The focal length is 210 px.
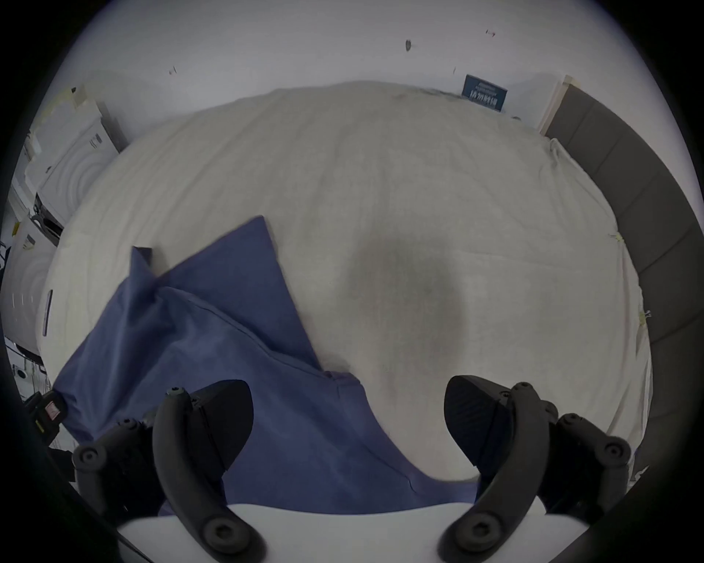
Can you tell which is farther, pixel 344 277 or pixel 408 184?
pixel 408 184

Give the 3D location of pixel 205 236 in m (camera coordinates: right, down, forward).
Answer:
(-0.173, -0.054, 0.201)

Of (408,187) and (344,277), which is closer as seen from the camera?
(344,277)

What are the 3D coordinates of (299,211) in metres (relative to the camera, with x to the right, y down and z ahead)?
(-0.057, -0.076, 0.213)

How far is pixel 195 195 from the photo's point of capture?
0.234 meters

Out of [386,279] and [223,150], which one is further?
[223,150]

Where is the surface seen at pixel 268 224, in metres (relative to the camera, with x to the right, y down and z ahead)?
(-0.090, -0.061, 0.205)

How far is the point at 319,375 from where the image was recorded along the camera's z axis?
14.3 centimetres

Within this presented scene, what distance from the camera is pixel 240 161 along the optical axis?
0.263 metres

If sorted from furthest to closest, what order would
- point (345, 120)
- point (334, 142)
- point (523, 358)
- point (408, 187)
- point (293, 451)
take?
point (345, 120), point (334, 142), point (408, 187), point (523, 358), point (293, 451)

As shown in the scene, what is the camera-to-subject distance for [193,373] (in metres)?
0.138

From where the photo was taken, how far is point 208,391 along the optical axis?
0.065m

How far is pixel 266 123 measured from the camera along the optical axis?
0.329 m

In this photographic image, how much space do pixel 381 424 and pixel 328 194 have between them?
23.1cm

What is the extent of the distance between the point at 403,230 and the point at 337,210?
0.071 meters

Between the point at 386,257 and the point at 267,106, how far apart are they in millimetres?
550

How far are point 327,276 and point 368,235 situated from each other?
0.058 metres

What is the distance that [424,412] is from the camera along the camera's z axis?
13.6 cm

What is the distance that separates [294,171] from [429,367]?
27.0cm

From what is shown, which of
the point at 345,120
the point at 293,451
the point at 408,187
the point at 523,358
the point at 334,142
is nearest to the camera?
the point at 293,451

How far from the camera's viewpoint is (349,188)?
0.227 metres

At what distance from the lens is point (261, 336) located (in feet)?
0.506

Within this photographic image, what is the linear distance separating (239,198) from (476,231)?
287mm
